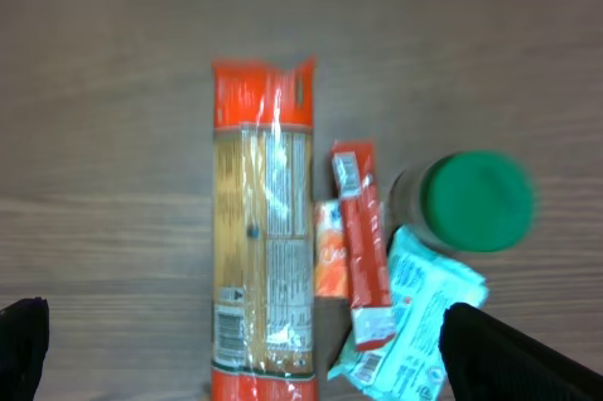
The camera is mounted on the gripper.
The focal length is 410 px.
What's the grasp width for the green lid at (x=476, y=187)? Round it.
7cm
Could you work out the distance between the green lid at (x=476, y=187) and the teal packet at (x=398, y=373)? Round it.
15cm
What is the distance between the camera and the green lid at (x=476, y=187)? Round it.
26cm
